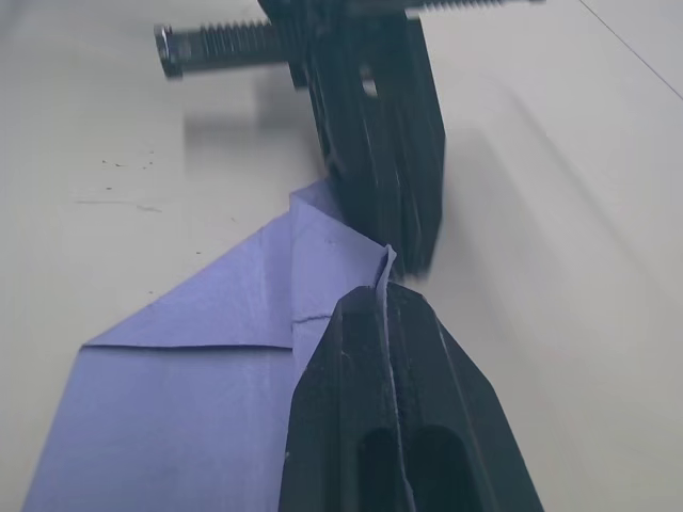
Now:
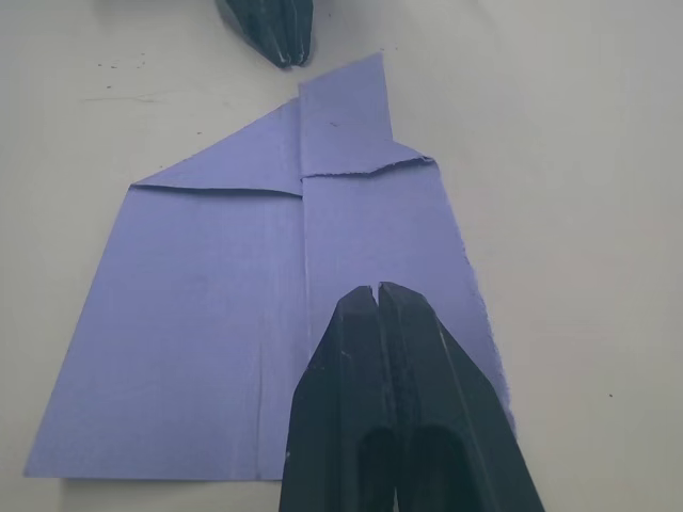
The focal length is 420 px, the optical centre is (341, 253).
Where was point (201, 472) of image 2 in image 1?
out of view
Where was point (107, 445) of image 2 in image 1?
out of view
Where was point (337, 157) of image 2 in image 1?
hidden
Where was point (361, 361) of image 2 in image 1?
on the gripper
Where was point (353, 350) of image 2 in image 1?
on the gripper
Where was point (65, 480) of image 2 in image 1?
out of view
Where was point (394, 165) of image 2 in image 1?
hidden
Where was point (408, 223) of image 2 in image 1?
hidden
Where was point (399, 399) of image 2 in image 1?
on the gripper
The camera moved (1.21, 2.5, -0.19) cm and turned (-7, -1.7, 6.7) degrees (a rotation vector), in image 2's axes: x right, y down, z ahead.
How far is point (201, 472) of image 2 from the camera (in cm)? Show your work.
Same point in image 1: out of view, so can't triangulate
Depth by eye: about 8.5 cm
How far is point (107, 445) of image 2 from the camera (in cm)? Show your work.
Same point in image 1: out of view, so can't triangulate
Depth by eye: about 8.6 cm
